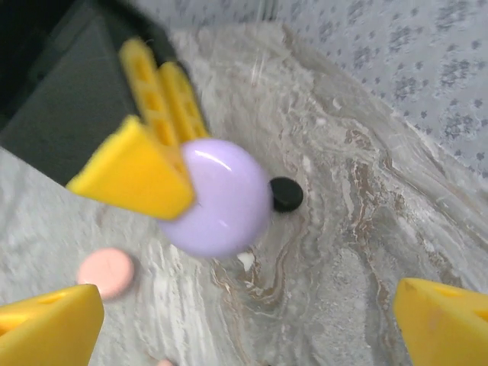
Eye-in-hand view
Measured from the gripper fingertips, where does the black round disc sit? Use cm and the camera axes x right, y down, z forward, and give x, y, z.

(4.9, -2.2, 27.4)

